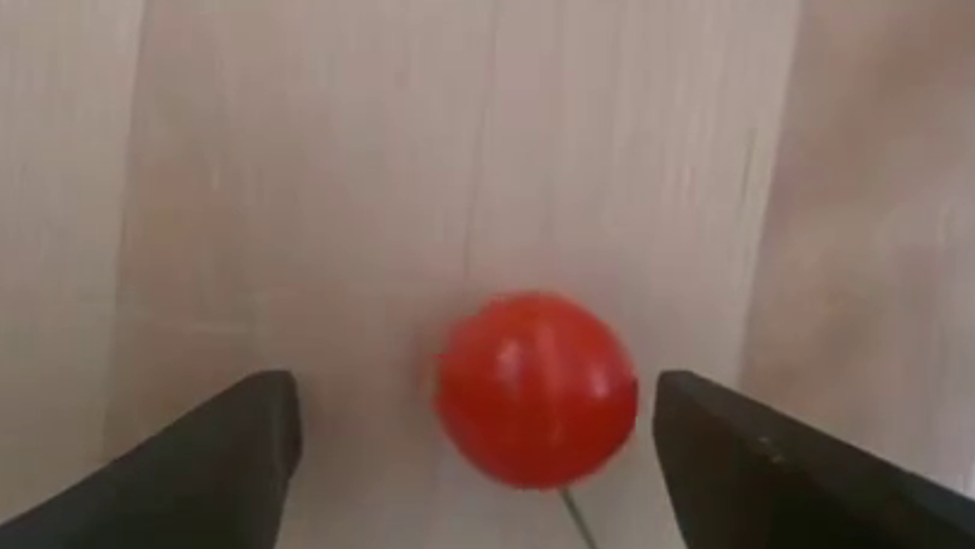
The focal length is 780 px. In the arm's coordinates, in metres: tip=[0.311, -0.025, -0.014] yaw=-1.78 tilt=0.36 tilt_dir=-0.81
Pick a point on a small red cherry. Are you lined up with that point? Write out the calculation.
Small red cherry: at (533, 388)
Where the gripper would land: (458, 419)
Offset right in the picture ≈ 0.004 m
Offset up in the picture ≈ 0.007 m
Picture right, in the arm's axes = (cos(yaw), sin(yaw)) = (cos(-1.78), sin(-1.78)) = (-0.208, -0.978)
Picture up, in the arm's axes = (-sin(yaw), cos(yaw)) = (0.978, -0.208)
Move = offset right × picture right + offset up × picture up = 0.004 × (-0.208, -0.978) + 0.007 × (0.978, -0.208) = (0.006, -0.005) m
New position = tip + move = (0.311, -0.025) + (0.006, -0.005) = (0.317, -0.030) m
Length of the move = √(0.006² + (-0.005)²) = 0.008 m
Lined up (within 0.02 m)? 0.008 < 0.02, so yes
